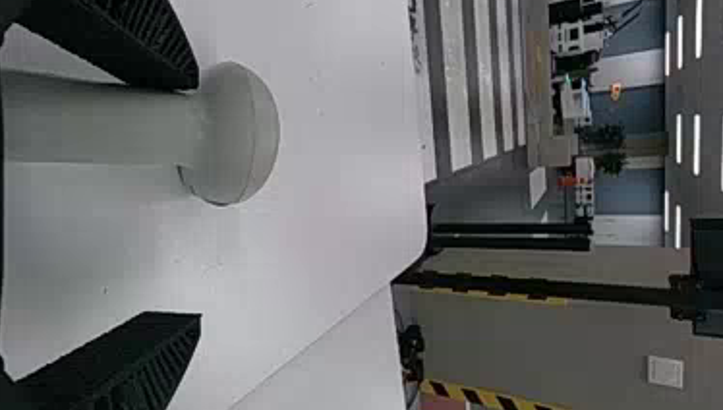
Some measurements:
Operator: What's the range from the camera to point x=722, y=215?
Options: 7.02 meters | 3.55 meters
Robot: 7.02 meters
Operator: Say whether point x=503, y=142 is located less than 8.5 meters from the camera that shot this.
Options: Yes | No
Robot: Yes
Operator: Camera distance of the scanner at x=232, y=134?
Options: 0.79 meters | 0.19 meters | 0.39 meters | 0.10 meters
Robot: 0.19 meters
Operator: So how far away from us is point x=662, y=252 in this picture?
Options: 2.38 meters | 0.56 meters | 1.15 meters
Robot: 2.38 meters
